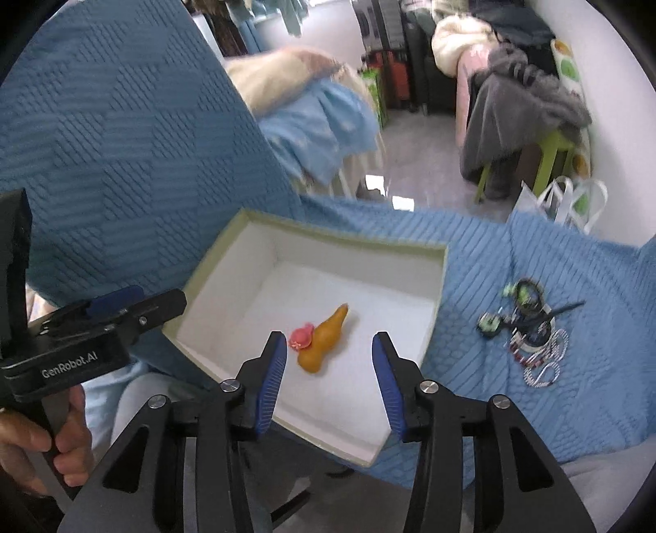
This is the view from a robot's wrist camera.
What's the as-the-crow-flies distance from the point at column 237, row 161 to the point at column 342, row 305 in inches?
Close to 9.1 inches.
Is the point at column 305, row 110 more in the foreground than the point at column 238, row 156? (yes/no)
No.
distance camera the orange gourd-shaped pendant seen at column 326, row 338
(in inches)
I'd estimate 10.7 inches.
